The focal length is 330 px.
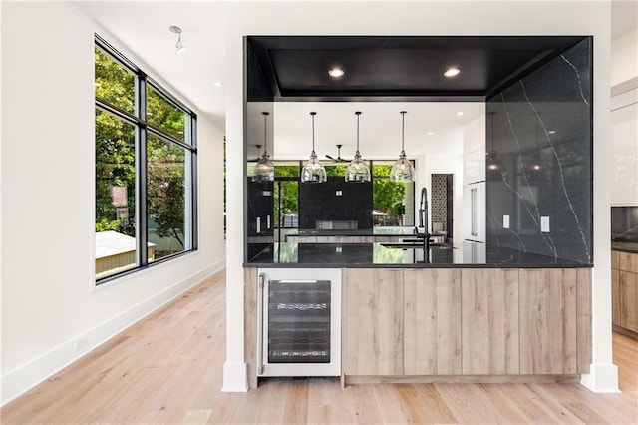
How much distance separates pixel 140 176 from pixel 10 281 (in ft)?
6.61

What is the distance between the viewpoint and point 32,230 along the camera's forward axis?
230 cm

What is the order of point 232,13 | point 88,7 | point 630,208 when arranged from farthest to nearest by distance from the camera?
point 630,208 > point 88,7 > point 232,13

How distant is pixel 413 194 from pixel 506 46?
666cm

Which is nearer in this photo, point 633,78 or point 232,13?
point 232,13

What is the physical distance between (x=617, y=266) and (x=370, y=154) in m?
5.55

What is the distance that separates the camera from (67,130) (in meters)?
2.63

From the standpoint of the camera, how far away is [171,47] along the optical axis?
10.9 feet

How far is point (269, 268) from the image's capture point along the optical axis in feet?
7.44

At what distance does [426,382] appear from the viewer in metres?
2.31

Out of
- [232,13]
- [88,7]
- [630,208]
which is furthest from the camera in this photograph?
[630,208]

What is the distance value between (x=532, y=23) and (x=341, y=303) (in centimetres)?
229

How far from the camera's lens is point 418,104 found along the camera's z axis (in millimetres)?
4441

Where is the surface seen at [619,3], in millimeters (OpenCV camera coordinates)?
(2374, -1649, 2617)

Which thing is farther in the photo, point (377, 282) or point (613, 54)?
point (613, 54)

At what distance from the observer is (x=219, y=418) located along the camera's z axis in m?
1.94

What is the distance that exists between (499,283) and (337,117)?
3545mm

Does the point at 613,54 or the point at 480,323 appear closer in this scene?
the point at 480,323

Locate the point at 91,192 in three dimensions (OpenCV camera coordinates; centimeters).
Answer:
(-201, -18, 293)

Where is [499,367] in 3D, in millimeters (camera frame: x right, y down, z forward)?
(1217, 1042, 2229)

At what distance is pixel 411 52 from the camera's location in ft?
8.03

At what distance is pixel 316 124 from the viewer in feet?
17.8

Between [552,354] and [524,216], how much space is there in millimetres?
1107
